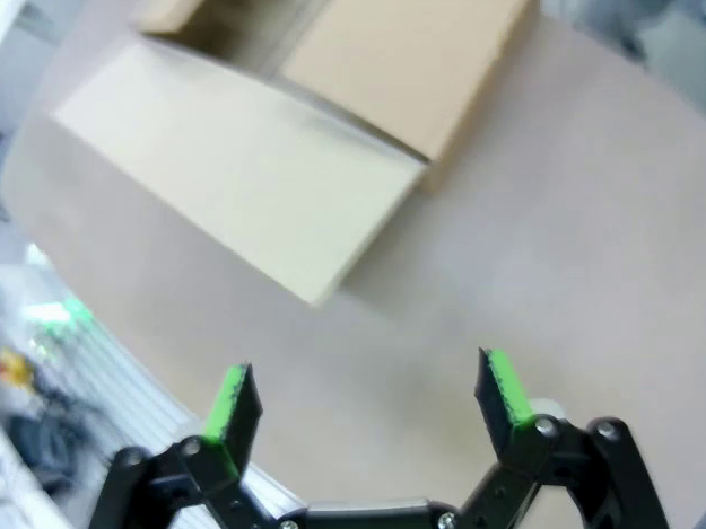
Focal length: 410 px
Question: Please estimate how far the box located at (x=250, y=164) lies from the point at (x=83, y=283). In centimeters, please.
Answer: Just about 37.2cm.

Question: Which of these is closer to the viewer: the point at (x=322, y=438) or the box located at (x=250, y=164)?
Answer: Looks like the box located at (x=250, y=164).

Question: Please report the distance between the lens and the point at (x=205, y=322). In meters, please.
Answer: Close to 0.428m.

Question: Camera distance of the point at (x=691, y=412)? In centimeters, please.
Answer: 28.5cm or so.

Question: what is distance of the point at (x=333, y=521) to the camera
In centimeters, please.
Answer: Somewhere near 7.2cm.

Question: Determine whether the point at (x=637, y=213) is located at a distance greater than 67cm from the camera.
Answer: no

